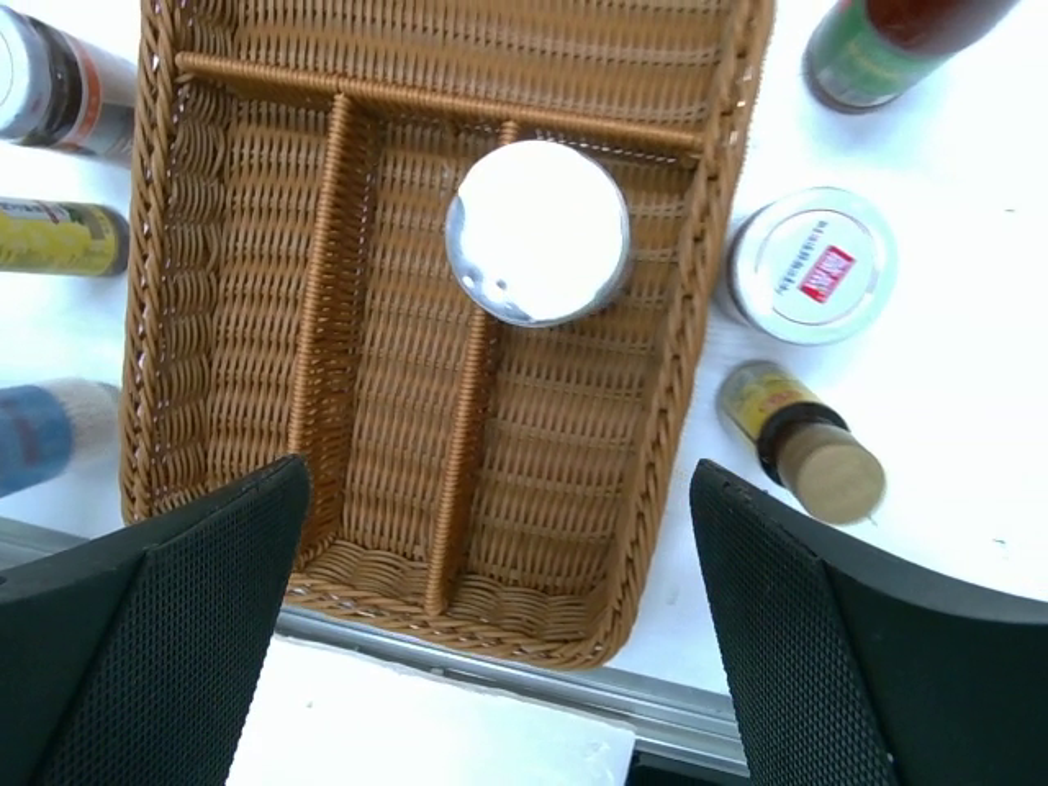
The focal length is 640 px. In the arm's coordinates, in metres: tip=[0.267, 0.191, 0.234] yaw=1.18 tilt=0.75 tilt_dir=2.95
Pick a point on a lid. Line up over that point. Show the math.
Lid: at (536, 230)
Where the gripper would land: (584, 372)
Offset right in the picture ~ -0.003 m
Offset up in the picture ~ 0.062 m
Picture right, in the arm's axes = (cos(yaw), sin(yaw)) = (cos(1.18), sin(1.18)) = (0.381, 0.925)
Picture up, in the arm's axes = (-sin(yaw), cos(yaw)) = (-0.925, 0.381)
Move = offset right * picture right + offset up * picture up = -0.003 * (0.381, 0.925) + 0.062 * (-0.925, 0.381) = (-0.058, 0.021) m
Target = tip + move = (0.267, 0.191) + (-0.058, 0.021) = (0.209, 0.212) m
Distance to move = sqrt((-0.058)**2 + 0.021**2) = 0.062 m
Already lined up (within 0.02 m)? 0.062 >= 0.02, so no
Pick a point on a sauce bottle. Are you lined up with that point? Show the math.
Sauce bottle: at (806, 446)
Where the gripper would land: (584, 372)
Offset right in the picture ~ 0.088 m
Offset up in the picture ~ -0.008 m
Picture right, in the arm's axes = (cos(yaw), sin(yaw)) = (cos(1.18), sin(1.18)) = (0.381, 0.925)
Picture up, in the arm's axes = (-sin(yaw), cos(yaw)) = (-0.925, 0.381)
Move = offset right * picture right + offset up * picture up = 0.088 * (0.381, 0.925) + (-0.008) * (-0.925, 0.381) = (0.041, 0.078) m
Target = tip + move = (0.267, 0.191) + (0.041, 0.078) = (0.308, 0.269) m
Distance to move = sqrt(0.041**2 + 0.078**2) = 0.088 m
Lined up (within 0.02 m)? 0.088 >= 0.02, so no
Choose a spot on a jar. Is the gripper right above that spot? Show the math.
Jar: at (67, 90)
Where the gripper would land: (584, 372)
Offset right in the picture ~ -0.249 m
Offset up in the picture ~ 0.140 m
Picture right, in the arm's axes = (cos(yaw), sin(yaw)) = (cos(1.18), sin(1.18)) = (0.381, 0.925)
Picture up, in the arm's axes = (-sin(yaw), cos(yaw)) = (-0.925, 0.381)
Move = offset right * picture right + offset up * picture up = -0.249 * (0.381, 0.925) + 0.140 * (-0.925, 0.381) = (-0.224, -0.177) m
Target = tip + move = (0.267, 0.191) + (-0.224, -0.177) = (0.043, 0.014) m
Distance to move = sqrt((-0.224)**2 + (-0.177)**2) = 0.285 m
Lined up (within 0.02 m)? 0.285 >= 0.02, so no
